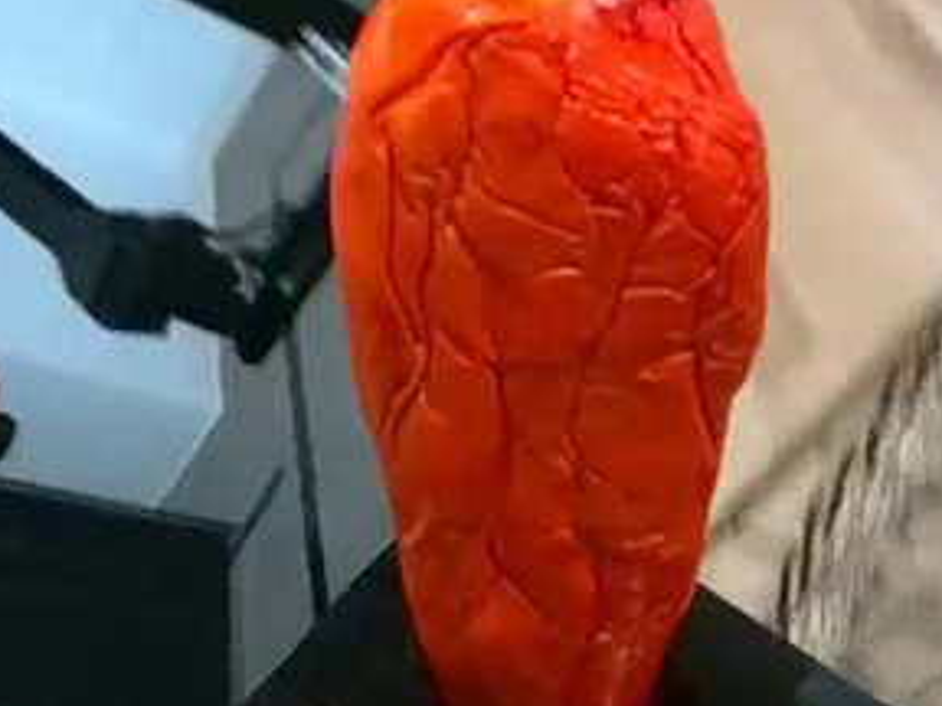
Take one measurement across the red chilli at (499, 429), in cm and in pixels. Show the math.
Actual span ≈ 2.4 cm
Opposite edges: (371, 429), (724, 429)
Span in pixels = 724 − 371 = 353 px
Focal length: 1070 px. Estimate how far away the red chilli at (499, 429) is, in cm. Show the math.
Depth = focal length × actual span / span in pixels = 1070 × 2.4 / 353 = 7.3 cm
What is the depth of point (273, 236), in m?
0.848
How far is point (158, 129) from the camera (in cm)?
340.9
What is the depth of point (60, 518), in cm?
276.2
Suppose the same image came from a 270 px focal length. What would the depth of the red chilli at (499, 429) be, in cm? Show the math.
Depth = focal length × actual span / span in pixels = 270 × 2.4 / 353 = 1.8 cm
